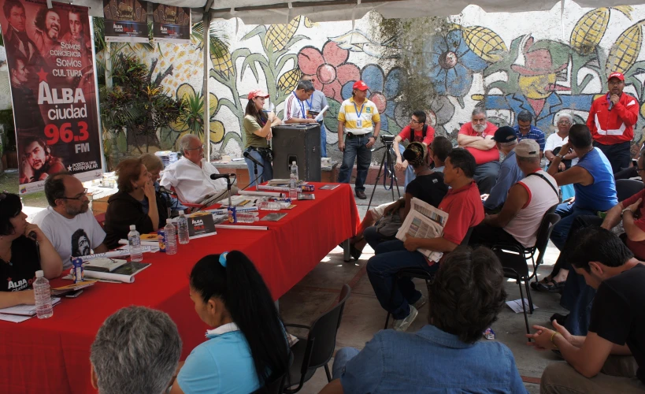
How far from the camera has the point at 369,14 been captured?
9.67 m

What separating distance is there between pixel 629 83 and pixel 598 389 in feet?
25.2

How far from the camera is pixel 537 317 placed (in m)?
4.53

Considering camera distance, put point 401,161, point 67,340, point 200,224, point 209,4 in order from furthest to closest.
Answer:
point 401,161 > point 209,4 > point 200,224 > point 67,340

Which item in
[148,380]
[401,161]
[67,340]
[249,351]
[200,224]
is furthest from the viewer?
[401,161]

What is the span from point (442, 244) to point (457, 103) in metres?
6.23

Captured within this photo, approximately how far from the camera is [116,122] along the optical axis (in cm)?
1139

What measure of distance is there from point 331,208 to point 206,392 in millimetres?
3409

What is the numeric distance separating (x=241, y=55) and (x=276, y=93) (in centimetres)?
104

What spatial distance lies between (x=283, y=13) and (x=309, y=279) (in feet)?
11.0

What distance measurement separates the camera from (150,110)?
11.4 metres

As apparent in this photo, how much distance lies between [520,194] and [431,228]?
84 centimetres

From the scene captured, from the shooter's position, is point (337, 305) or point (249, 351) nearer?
point (249, 351)

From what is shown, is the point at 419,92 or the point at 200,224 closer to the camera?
the point at 200,224

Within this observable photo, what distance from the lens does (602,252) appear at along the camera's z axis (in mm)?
2596

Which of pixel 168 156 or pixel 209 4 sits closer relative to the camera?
pixel 209 4

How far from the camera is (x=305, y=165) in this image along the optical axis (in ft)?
24.6

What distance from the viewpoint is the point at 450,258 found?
2.04 meters

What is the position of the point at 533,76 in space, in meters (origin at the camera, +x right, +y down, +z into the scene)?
(3.53, -2.01, 9.15)

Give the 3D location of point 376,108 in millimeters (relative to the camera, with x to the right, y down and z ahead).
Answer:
(879, -1454, 8984)

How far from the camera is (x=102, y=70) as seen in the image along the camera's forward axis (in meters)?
11.5

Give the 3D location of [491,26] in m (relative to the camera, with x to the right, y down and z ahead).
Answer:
(2.84, -2.86, 9.18)

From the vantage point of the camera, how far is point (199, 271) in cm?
216
